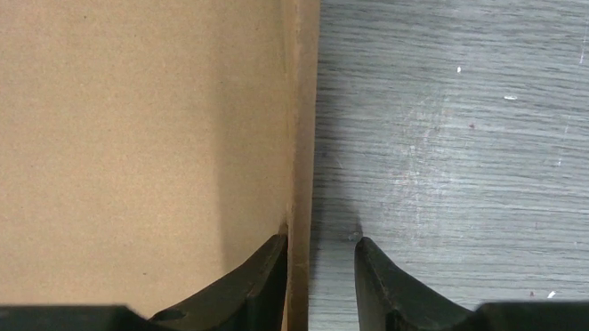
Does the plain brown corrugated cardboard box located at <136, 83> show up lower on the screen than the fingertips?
No.
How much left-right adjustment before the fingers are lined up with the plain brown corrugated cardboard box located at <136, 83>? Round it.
Left 0.06 m.
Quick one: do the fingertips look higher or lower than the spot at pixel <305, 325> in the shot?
Higher.
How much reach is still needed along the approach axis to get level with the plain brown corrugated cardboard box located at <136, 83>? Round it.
0.03 m.
